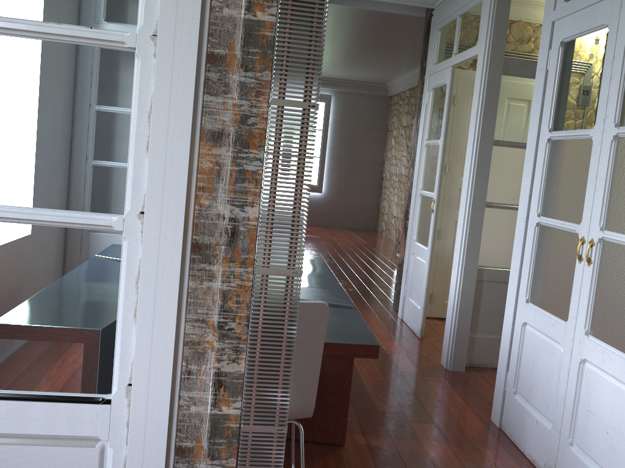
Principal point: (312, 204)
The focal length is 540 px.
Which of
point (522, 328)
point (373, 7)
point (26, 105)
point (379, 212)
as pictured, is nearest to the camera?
point (26, 105)

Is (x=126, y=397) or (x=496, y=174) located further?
(x=496, y=174)

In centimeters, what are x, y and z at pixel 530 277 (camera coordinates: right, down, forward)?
(113, 38, 279)

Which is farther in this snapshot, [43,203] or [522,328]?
[522,328]

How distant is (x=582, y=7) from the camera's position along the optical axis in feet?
8.24

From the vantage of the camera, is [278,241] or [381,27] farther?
[381,27]

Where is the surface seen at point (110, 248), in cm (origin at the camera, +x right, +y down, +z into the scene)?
(-49, 11, 130)

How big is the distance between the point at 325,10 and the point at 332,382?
1.86 metres

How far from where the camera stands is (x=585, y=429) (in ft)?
7.42

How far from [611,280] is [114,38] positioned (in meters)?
2.04

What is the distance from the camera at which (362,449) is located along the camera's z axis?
102 inches

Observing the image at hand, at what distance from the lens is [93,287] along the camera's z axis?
131 centimetres

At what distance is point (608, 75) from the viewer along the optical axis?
230 cm

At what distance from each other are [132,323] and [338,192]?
9.90m

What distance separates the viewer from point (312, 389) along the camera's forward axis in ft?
5.91

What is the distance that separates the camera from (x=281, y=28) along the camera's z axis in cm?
124

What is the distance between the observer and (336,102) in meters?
11.0

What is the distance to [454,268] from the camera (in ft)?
12.3

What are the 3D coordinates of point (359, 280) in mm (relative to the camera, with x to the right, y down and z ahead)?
(549, 898, 6358)

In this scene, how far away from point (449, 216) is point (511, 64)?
1.65m

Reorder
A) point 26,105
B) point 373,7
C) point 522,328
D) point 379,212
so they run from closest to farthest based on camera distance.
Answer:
1. point 26,105
2. point 522,328
3. point 373,7
4. point 379,212

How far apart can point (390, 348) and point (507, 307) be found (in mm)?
1311

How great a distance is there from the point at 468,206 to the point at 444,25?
171 centimetres
